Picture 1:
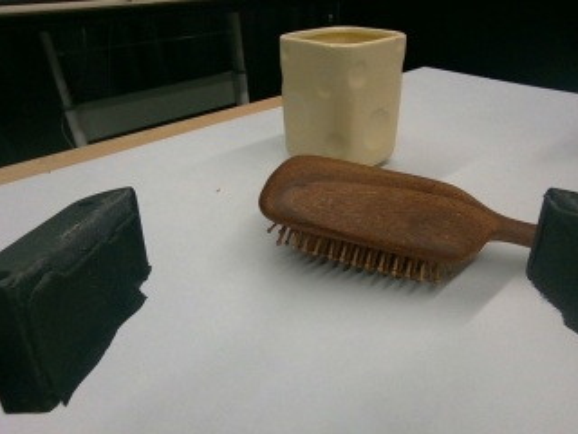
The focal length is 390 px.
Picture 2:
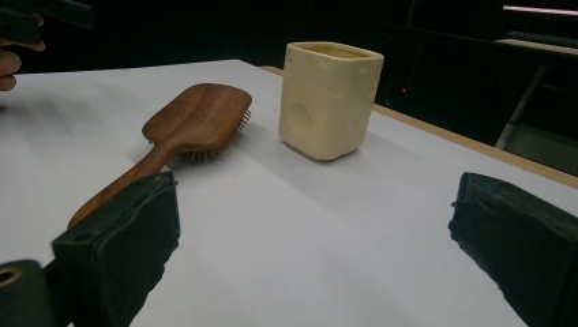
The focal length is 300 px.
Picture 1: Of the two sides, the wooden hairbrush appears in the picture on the right.
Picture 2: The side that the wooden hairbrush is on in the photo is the left.
